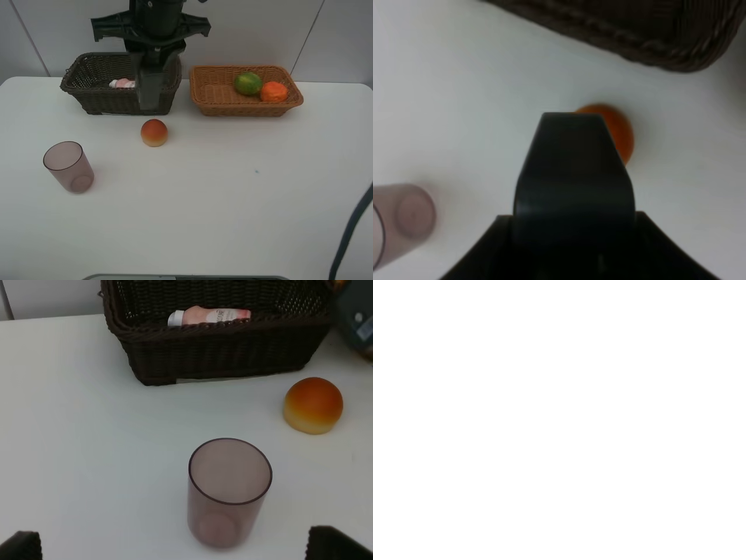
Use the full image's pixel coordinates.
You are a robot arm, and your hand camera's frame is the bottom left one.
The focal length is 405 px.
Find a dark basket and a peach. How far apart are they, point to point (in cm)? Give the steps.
Dark basket: pixel (226, 351), depth ≈ 49.4 cm
Peach: pixel (313, 405), depth ≈ 45.7 cm
Difference in the image plane ≈ 11.4 cm
Depth difference = 49.4 - 45.7 = 3.7 cm
Straight-line distance = sqrt(difference in the image plane^2 + depth difference^2) = sqrt(11.4^2 + 3.7^2) = 12.0 cm
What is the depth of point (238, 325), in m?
0.453
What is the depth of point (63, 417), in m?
0.502
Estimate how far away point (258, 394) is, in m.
0.528
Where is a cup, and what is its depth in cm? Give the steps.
Pixel: (229, 490)
Edges: (228, 548), (231, 438)
Span in pixels = sqrt((231 - 228)^2 + (548 - 438)^2) = 110 px
Actual span ≈ 10.3 cm
Depth = focal length * actual span / span in pixels = 405 * 10.3 / 110 = 37.9 cm
